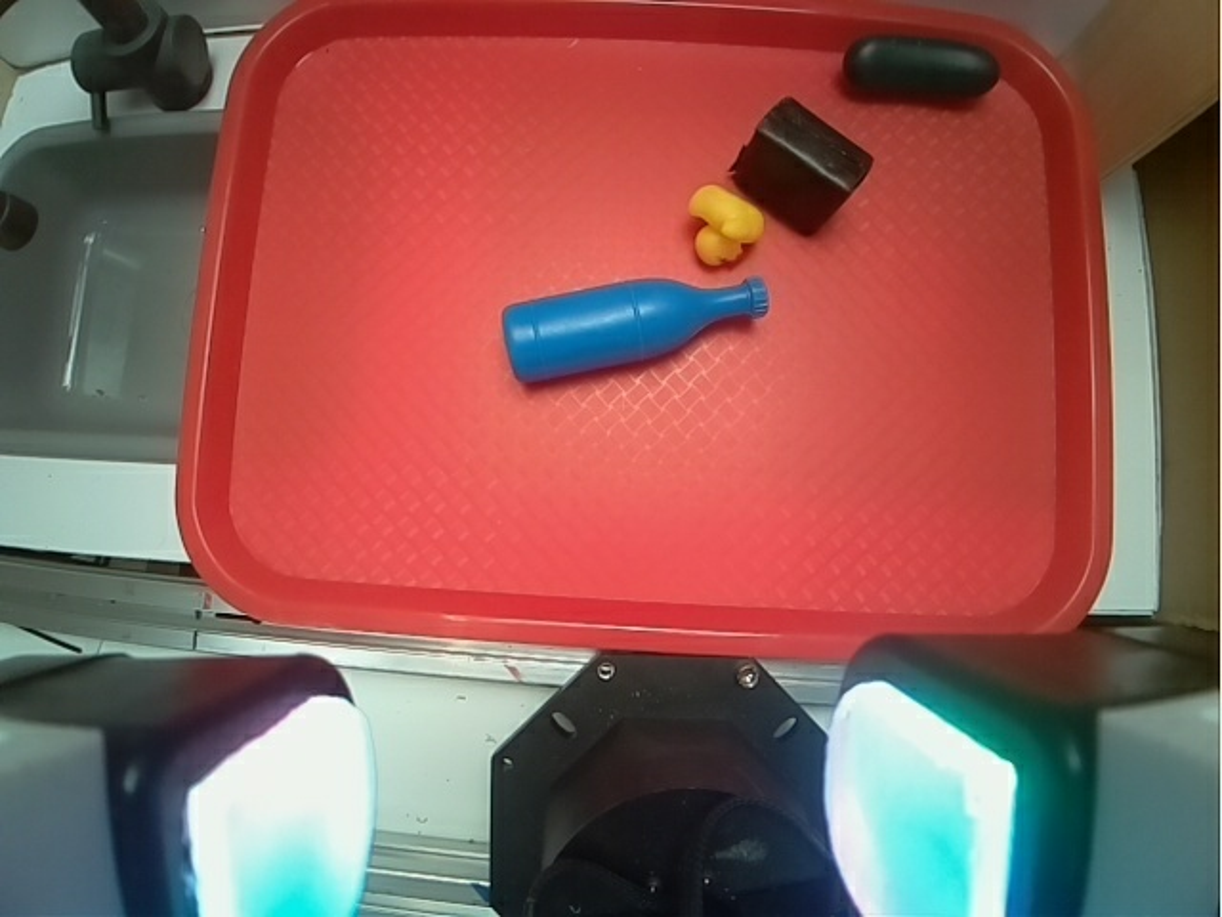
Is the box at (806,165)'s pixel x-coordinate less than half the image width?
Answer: No.
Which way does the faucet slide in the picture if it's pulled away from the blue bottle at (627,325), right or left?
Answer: Left.
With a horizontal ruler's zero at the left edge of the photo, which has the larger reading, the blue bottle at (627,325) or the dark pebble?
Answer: The dark pebble.
